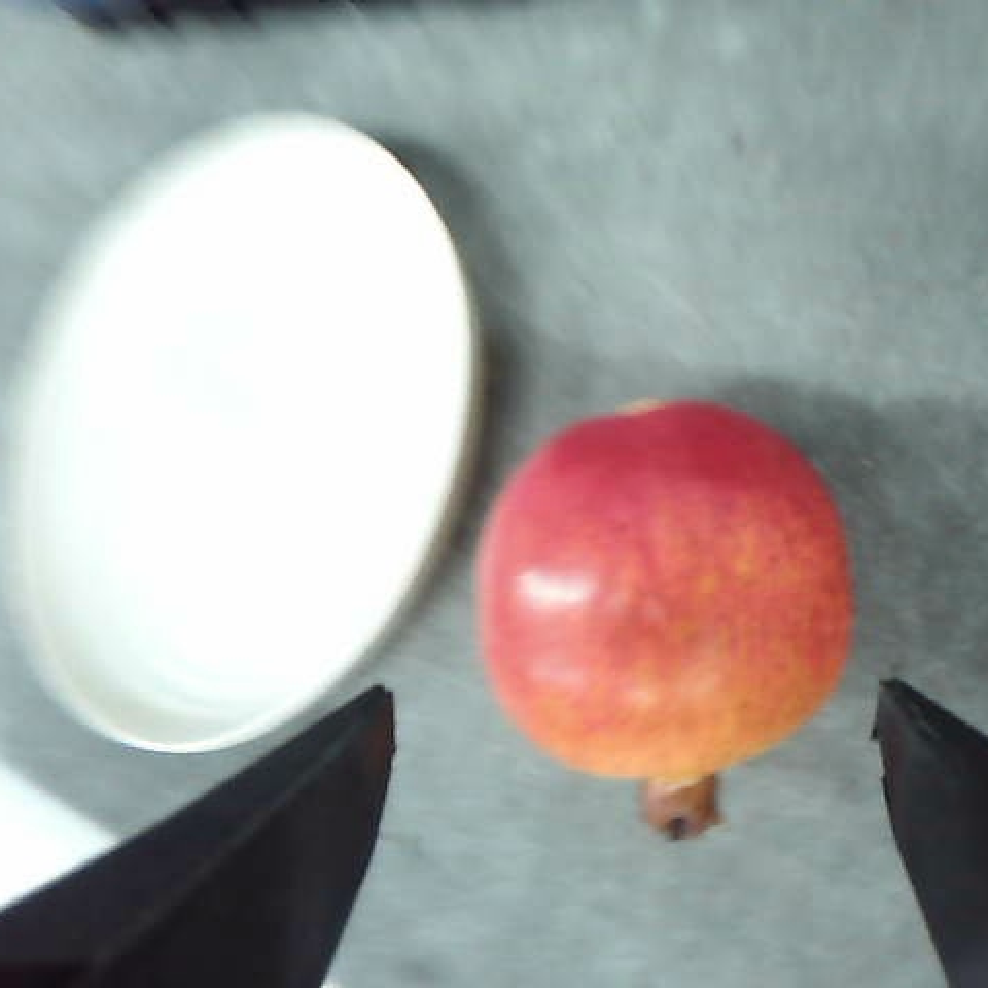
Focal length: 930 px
The breadth of the pomegranate is about 0.073 m.
In camera coordinates, the pomegranate has a depth of 0.160 m.
